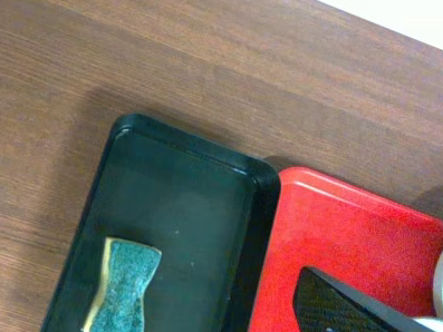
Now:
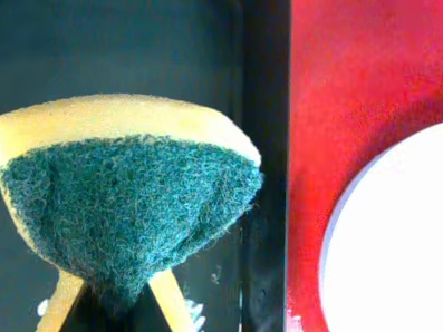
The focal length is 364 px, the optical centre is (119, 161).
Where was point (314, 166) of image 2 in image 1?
[274, 285]
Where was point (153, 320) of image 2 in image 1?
on the gripper
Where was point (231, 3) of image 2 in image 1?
[252, 186]
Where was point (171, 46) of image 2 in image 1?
[217, 196]
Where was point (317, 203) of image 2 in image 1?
[271, 306]
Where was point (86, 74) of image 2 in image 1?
[172, 196]
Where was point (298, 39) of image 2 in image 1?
[280, 215]
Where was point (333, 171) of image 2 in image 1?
[283, 291]
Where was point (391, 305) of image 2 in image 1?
out of view
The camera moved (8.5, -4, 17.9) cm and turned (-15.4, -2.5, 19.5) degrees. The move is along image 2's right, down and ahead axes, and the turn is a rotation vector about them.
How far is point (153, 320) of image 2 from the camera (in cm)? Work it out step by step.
Match in image 1: it moves with the camera, so can't triangulate
Depth ≈ 6.6 cm
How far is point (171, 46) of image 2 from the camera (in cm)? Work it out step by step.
Match in image 1: (217, 196)
Lens distortion: small
With the camera's turn undone = (217, 196) rotated by (15.4, 2.5, -19.5) degrees = (226, 60)
Parallax in x = 226 − 171 = 55 px
Pixels from centre = 226 − 119 = 107 px
Depth = (focal length × move right − pixels from centre × move ahead) ÷ parallax = (364 × 8.5 − 107 × 17.9) ÷ 55 = (3094 − 1915.3) ÷ 55 = 1178.7 ÷ 55 = 21.4 cm
